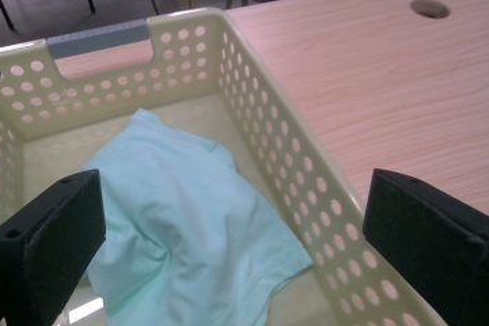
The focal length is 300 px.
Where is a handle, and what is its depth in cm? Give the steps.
Position in the image: (98, 38)
Opposite edges: (50, 48), (147, 29)
Size in the image = √((147 - 50)² + (48 - 29)²) = 99 px
True size ≈ 7.6 cm
Distance = focal length · true size / size in the image = 300 · 7.6 / 99 = 23.0 cm
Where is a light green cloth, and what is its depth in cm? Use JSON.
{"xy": [188, 211], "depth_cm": 18.8}
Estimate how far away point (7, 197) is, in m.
0.218
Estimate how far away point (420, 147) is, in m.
0.267
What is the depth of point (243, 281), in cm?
18.2
